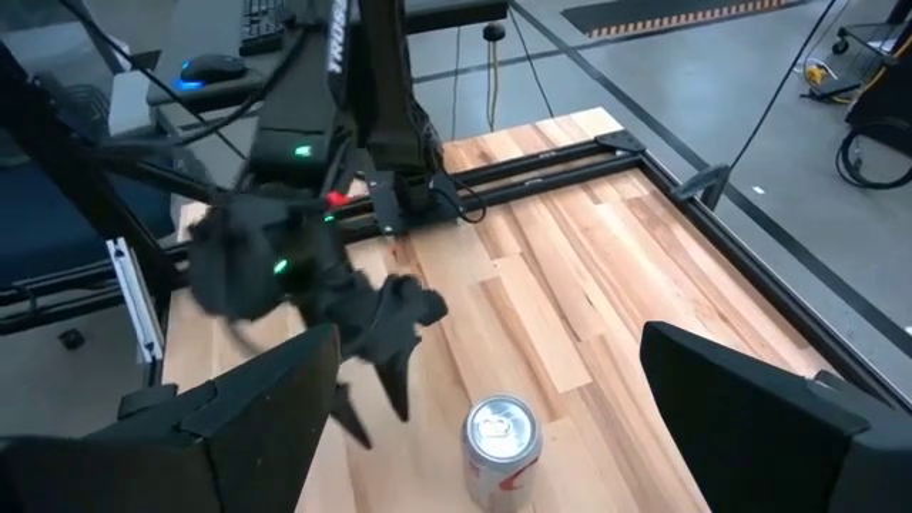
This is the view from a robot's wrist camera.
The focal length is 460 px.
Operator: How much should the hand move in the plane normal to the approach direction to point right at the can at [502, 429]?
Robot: Right by 2.8 centimetres, down by 18.8 centimetres
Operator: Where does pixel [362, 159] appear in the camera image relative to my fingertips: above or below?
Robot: Above
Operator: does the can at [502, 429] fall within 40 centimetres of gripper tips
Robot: Yep
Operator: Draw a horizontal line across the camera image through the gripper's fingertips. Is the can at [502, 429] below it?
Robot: Yep
